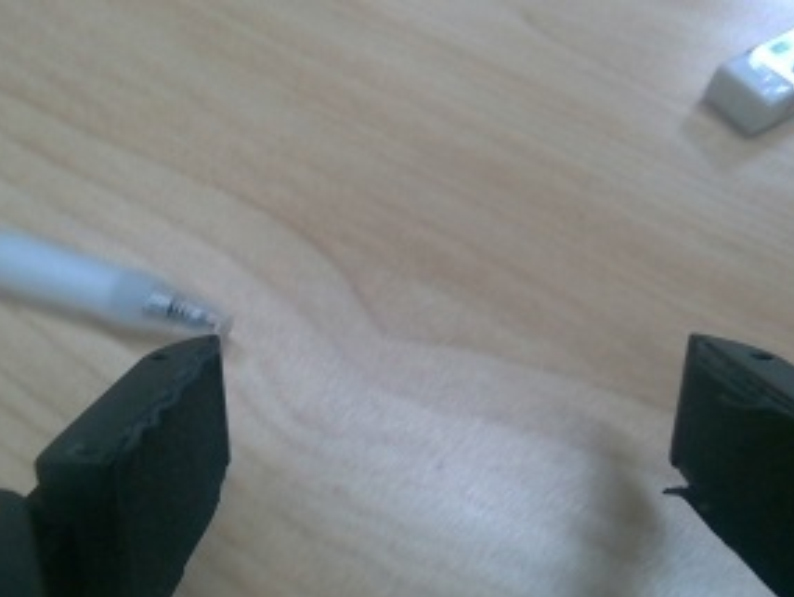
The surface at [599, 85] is 0.0 cm above the table.
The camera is 11.3 cm above the table.
